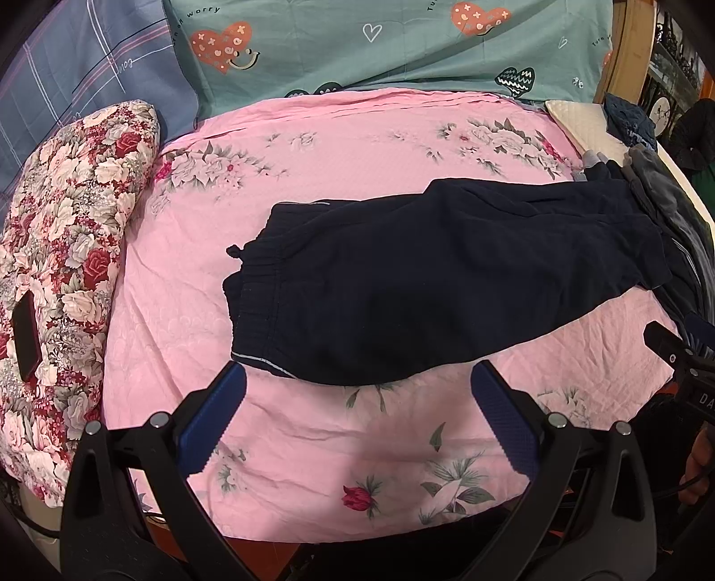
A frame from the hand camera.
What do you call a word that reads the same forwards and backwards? It is called a palindrome.
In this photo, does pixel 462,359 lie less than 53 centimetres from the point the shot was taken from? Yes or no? Yes.
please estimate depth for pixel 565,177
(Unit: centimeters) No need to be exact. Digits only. 43
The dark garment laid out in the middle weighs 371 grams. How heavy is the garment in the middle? It weighs 371 grams.
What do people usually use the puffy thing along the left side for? Resting the head while sleeping.
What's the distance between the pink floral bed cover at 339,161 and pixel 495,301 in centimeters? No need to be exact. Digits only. 33
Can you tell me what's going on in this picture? A pair of dark trousers lies spread out on a bed with a pink flowered sheet, with the open jaws of a gripper in front of it.
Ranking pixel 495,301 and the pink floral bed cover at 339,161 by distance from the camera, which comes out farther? pink floral bed cover at 339,161
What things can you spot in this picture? I can see dark trousers, a pink floral sheet, a floral pillow with a dark phone-like object on it, a green fabric with hearts, a blue fabric, a pile of dark clothes and two gripper jaws.
